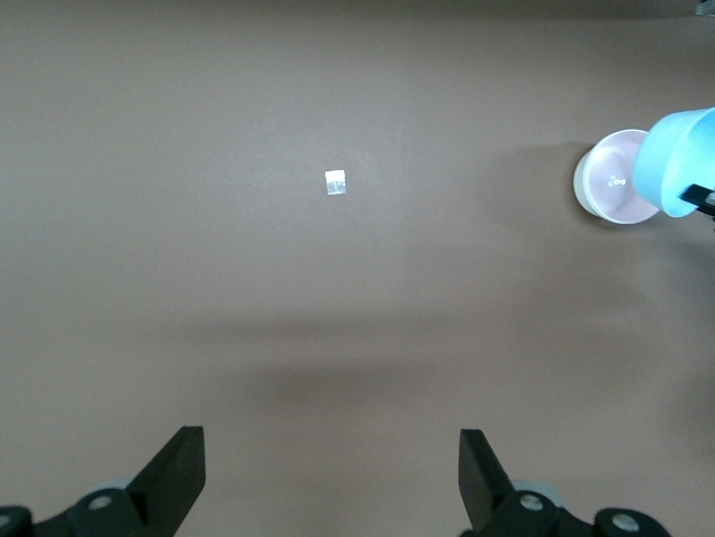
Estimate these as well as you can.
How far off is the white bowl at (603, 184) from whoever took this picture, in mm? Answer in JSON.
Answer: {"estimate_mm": 576}
